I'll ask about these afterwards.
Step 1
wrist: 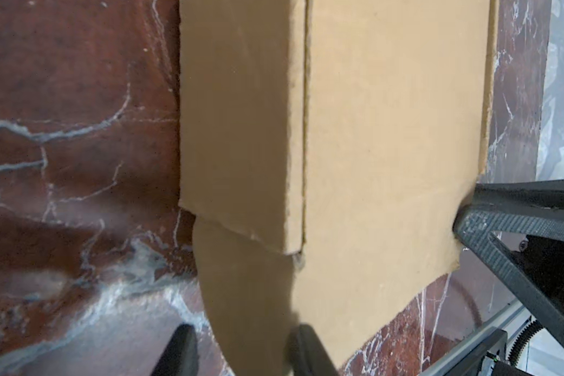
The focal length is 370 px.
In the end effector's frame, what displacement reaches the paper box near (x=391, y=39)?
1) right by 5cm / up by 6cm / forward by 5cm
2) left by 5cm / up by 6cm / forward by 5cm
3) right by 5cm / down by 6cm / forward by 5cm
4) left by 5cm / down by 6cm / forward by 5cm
1
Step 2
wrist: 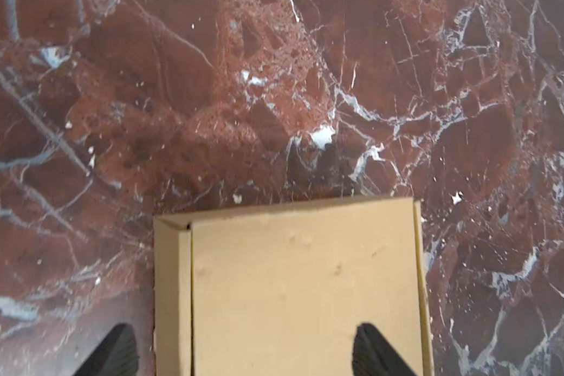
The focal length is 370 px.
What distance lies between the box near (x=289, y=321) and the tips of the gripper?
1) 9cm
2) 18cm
1
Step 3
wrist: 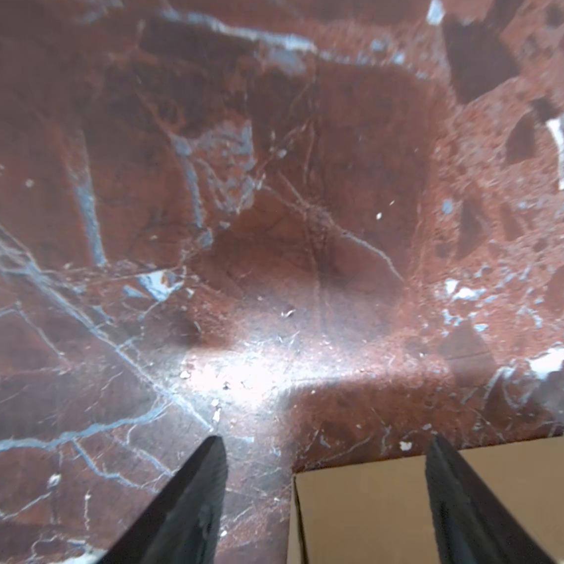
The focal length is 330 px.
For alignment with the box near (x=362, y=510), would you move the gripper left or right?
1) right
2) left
1
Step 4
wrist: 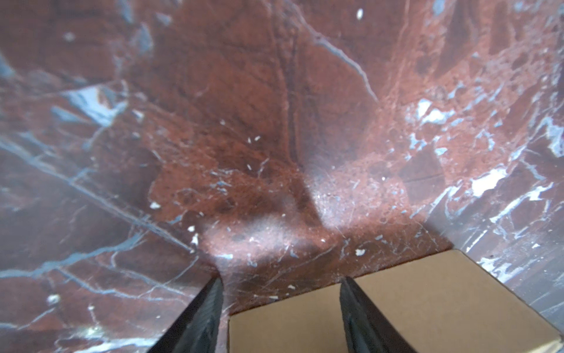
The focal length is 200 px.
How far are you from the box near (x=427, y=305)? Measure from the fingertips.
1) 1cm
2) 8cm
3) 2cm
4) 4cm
2
